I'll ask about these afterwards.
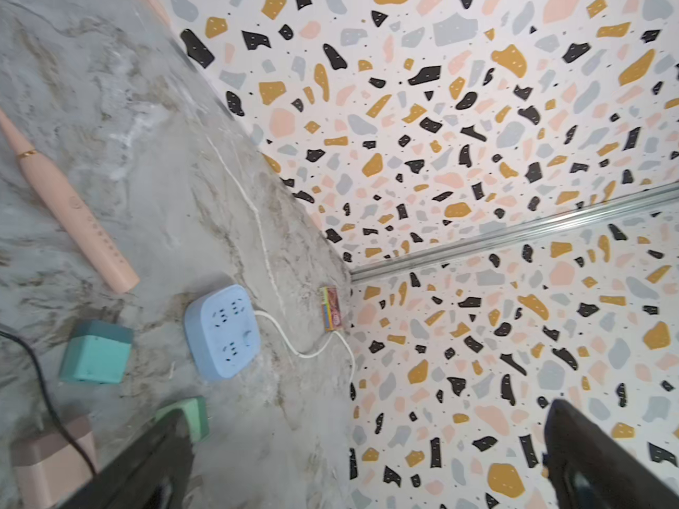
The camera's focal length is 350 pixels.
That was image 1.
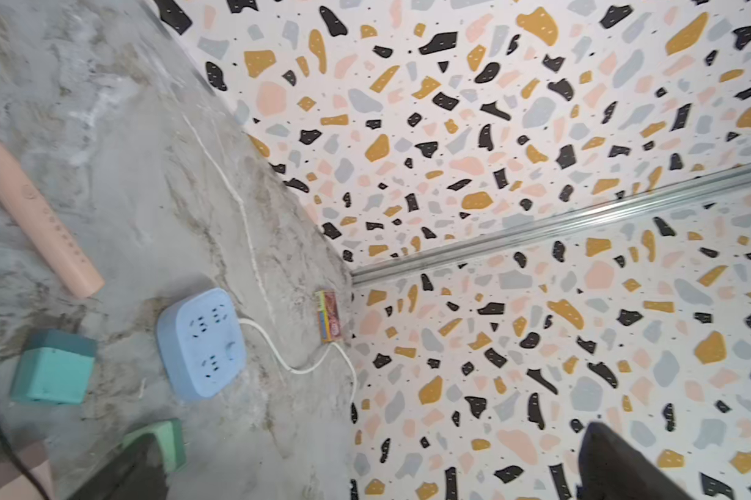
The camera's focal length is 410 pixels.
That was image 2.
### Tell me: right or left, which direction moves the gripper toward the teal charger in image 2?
left

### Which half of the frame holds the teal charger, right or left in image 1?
left

